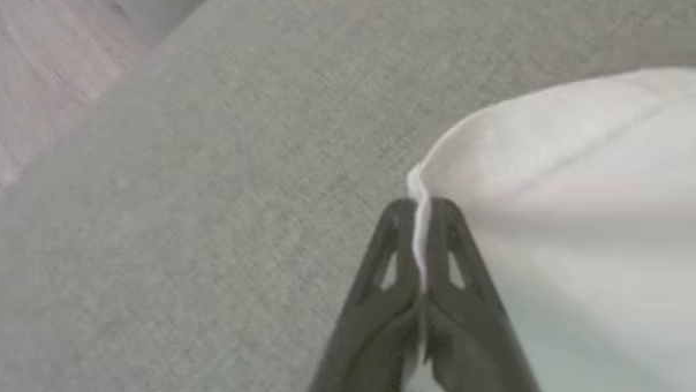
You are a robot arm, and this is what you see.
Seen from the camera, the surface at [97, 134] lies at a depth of 9.5 in.
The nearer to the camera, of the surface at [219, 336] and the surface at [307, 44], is the surface at [219, 336].
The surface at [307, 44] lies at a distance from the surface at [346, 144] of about 2.0 in.
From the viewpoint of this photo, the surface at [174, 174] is 8.3 in away.
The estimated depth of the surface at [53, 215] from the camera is 9.1 in.
